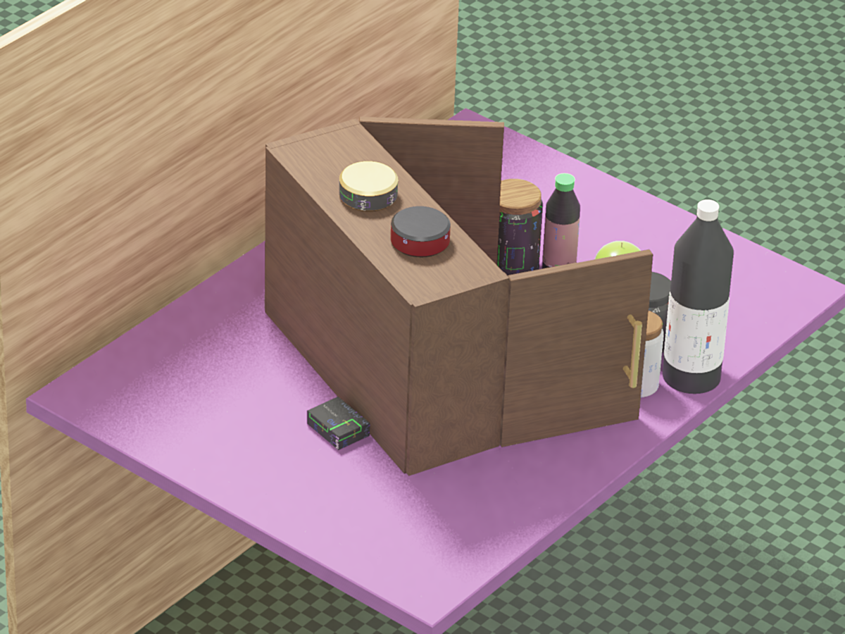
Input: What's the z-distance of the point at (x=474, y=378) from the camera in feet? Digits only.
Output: 16.5
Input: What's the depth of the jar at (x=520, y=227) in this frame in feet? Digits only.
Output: 17.6
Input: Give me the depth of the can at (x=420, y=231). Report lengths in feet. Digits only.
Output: 16.3
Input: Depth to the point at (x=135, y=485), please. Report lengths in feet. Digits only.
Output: 18.3
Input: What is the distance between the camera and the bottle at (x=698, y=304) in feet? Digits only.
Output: 16.9
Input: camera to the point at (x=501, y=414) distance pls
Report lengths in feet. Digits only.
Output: 16.7
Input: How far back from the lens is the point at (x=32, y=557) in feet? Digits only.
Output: 17.8
